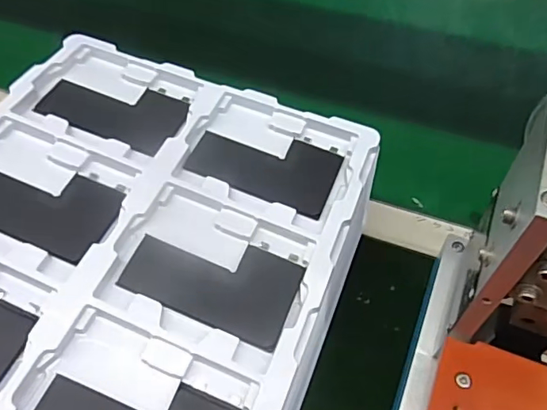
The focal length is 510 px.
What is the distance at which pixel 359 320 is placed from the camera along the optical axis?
0.437 m

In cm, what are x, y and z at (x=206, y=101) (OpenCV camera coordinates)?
(-5.3, -8.3, 40.9)

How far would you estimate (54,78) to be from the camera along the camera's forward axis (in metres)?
0.415

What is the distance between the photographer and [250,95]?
417mm

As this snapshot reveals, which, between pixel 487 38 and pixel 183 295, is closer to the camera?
pixel 183 295

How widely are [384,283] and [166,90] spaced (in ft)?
0.829

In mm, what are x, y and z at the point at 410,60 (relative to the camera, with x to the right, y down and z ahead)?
(165, -175, 619)

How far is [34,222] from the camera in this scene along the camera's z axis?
0.338 metres

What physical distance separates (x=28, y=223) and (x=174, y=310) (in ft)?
0.374

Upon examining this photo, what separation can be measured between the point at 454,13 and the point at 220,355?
0.541 m

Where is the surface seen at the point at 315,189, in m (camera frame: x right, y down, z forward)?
(0.032, -0.012, 0.389)

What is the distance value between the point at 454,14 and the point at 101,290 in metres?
0.553

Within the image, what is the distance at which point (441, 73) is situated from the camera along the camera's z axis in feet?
1.986

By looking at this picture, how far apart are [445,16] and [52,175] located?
51.8 cm

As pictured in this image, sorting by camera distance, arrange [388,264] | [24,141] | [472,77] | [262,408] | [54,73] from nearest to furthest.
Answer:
[262,408]
[24,141]
[54,73]
[388,264]
[472,77]

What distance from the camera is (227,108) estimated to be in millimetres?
417

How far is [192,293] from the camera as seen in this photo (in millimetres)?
328

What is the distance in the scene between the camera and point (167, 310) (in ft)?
1.049

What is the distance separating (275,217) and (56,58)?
23.1cm

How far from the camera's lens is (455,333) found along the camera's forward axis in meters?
0.314

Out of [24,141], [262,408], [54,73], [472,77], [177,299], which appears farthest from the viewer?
[472,77]

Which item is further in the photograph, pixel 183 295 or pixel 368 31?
pixel 368 31

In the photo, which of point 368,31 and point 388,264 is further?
point 368,31
